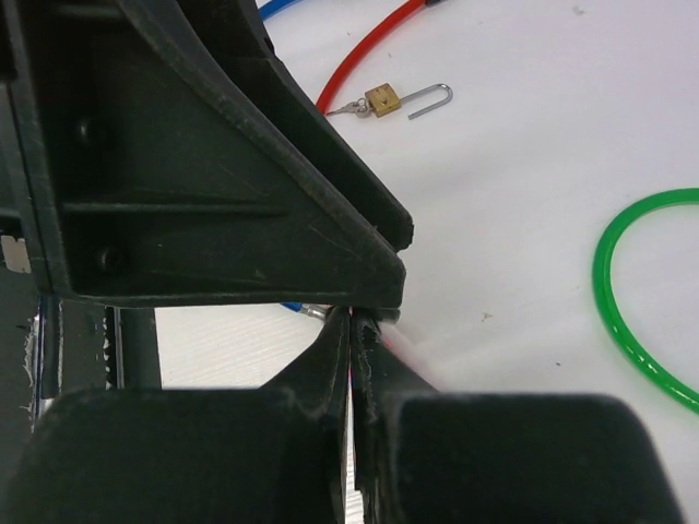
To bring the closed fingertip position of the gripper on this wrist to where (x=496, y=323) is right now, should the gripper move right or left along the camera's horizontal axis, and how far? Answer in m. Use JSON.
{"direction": "right", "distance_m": 0.111}

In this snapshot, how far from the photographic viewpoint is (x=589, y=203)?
36.0 centimetres

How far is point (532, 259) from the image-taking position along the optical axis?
0.35 m

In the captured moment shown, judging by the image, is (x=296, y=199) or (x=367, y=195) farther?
(x=367, y=195)

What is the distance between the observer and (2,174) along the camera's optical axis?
0.304 feet

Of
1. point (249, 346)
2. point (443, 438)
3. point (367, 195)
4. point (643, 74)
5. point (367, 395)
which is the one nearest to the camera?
point (443, 438)

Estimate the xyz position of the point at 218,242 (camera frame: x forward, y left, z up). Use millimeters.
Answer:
(103, 33, 6)

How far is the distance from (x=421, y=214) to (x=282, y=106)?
0.840ft

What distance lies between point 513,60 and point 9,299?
546mm

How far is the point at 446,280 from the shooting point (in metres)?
0.35

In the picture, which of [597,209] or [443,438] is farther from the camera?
[597,209]

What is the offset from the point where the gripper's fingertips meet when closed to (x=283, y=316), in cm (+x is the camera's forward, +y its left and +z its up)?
(20.8, 5.8, -2.2)

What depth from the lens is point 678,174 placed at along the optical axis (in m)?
0.36

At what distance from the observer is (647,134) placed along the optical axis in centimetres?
37.9

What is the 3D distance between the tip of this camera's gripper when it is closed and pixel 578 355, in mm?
237

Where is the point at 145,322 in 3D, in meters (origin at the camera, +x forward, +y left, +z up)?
(0.384, 0.187, -0.050)

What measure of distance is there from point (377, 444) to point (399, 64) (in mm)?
474

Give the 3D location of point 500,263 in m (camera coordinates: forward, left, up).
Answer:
(0.349, -0.120, 0.003)

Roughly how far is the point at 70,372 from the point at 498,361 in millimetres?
354

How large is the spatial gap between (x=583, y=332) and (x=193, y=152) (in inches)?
12.38

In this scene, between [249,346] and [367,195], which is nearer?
[367,195]

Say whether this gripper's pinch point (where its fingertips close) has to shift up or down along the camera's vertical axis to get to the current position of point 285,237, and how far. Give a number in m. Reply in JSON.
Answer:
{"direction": "up", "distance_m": 0.026}

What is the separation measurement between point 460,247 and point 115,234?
0.30 metres

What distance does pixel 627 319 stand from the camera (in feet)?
1.04

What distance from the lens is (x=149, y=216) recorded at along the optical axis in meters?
0.10

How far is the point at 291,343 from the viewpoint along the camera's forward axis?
1.136ft

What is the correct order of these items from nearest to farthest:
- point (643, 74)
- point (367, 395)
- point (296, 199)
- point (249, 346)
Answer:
point (367, 395), point (296, 199), point (249, 346), point (643, 74)
